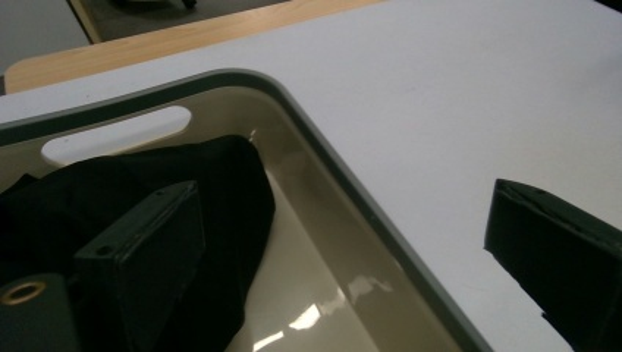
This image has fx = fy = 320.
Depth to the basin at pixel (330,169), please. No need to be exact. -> 7 in
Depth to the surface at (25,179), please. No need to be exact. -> 7 in
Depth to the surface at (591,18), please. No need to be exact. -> 19 in
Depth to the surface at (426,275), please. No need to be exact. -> 5 in
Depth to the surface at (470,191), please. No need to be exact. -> 11 in
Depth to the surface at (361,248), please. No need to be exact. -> 7 in
